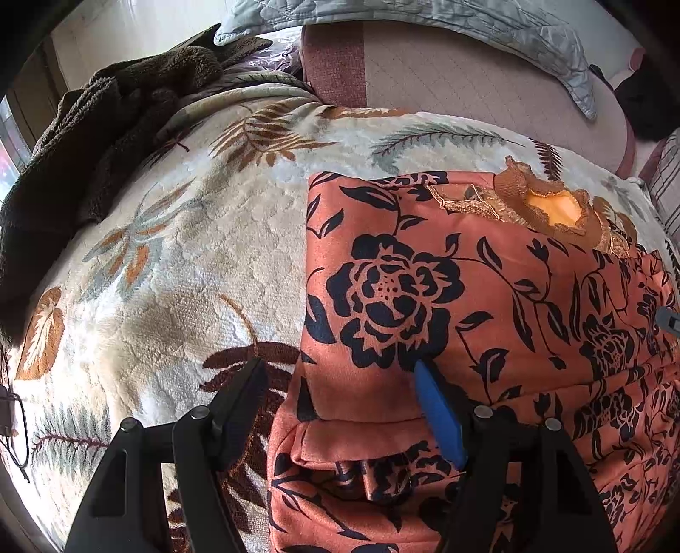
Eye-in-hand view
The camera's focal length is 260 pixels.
In three-dimensional space, how far apart are the big cream blanket at pixel [178, 272] and the surface at [337, 199]? Give it in inches.
4.8 inches.
Would you say the surface at [313, 202] lies more than 10 inches from where the camera is? Return a boolean.
False
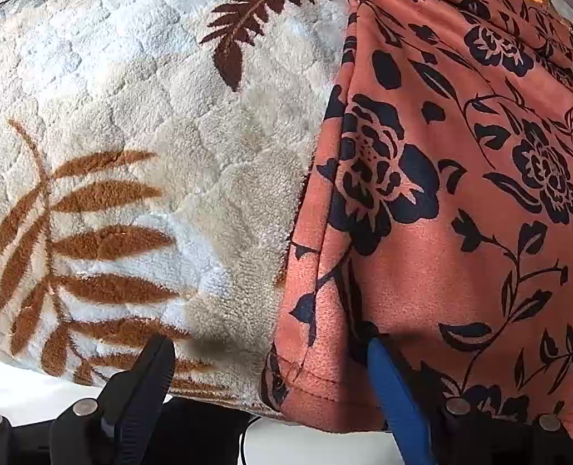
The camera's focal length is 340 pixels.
In three-dimensional space, how far apart are the surface at [325, 182] and the plush fleece blanket at pixel [114, 101]? Give it in inches.
4.0 inches.
Would you say the plush fleece blanket at pixel [114, 101] lies more than 2 inches from where the camera is? Return a boolean.
True
